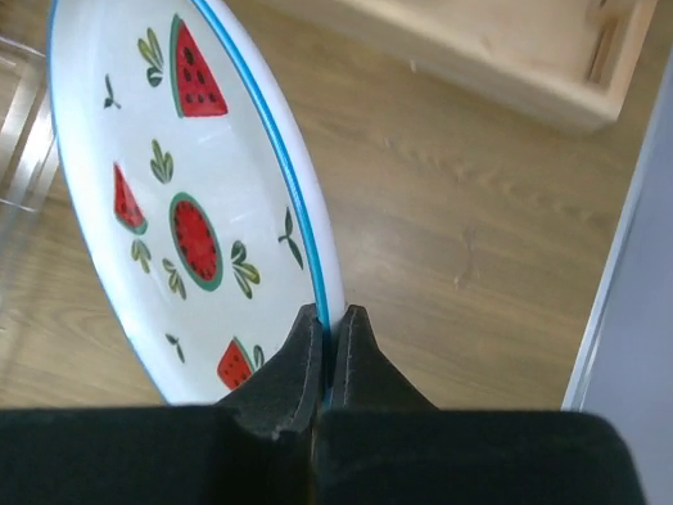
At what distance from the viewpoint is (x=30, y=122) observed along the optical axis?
1.290 feet

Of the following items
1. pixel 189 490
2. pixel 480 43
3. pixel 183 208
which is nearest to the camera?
pixel 189 490

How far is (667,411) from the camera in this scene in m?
0.385

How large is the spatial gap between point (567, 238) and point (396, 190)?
15.9 centimetres

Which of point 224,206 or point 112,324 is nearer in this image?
point 224,206

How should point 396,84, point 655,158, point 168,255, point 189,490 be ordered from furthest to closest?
point 655,158, point 396,84, point 168,255, point 189,490

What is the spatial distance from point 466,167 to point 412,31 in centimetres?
12.0

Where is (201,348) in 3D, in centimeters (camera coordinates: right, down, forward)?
(-6.4, 4.6, 24.1)

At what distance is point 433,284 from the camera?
0.421 metres

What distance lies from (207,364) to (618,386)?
380mm

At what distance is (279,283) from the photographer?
0.169m

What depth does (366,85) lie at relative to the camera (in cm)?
42.0

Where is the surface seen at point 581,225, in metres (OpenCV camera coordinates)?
(0.217, -0.024, 0.437)

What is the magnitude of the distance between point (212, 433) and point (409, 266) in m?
0.388

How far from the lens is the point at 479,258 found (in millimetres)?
426

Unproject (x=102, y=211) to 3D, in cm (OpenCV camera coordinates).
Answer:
(-12.1, -2.1, 26.4)

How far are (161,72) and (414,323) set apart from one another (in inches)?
11.61

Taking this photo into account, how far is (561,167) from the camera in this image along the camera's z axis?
43.6cm

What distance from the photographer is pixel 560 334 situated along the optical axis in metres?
0.431

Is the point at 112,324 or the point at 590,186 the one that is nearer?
the point at 112,324

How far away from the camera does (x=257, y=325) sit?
0.628ft

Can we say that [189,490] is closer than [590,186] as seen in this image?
Yes

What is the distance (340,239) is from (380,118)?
0.351 feet
